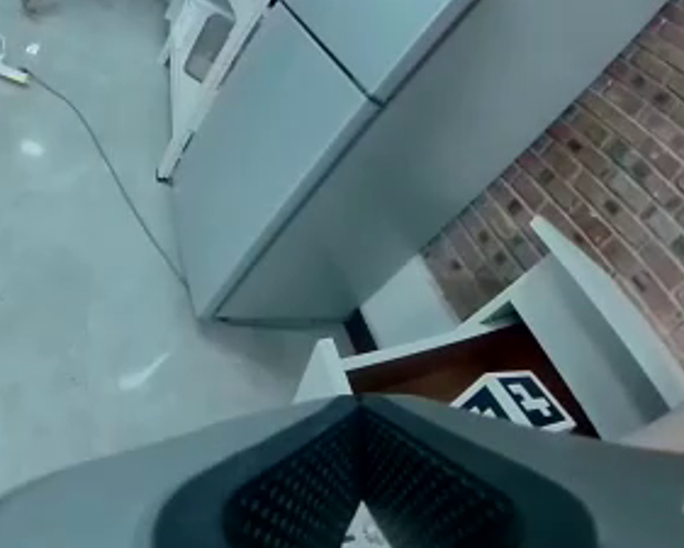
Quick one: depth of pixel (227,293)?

Around 0.836 m.

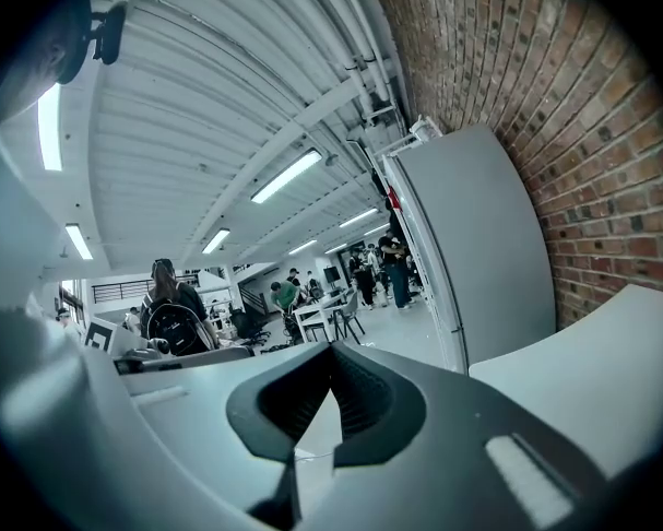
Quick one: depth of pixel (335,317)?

Around 2.416 m.

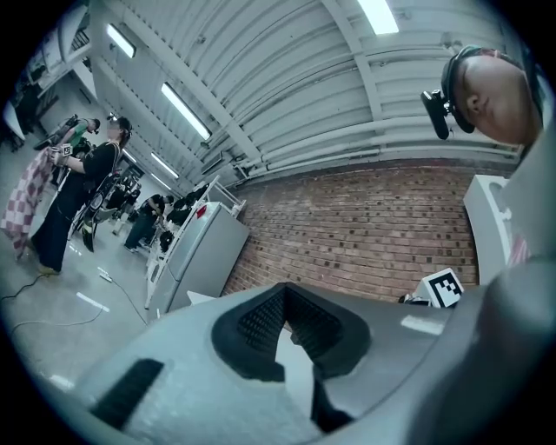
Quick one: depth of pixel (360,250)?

Around 0.884 m.

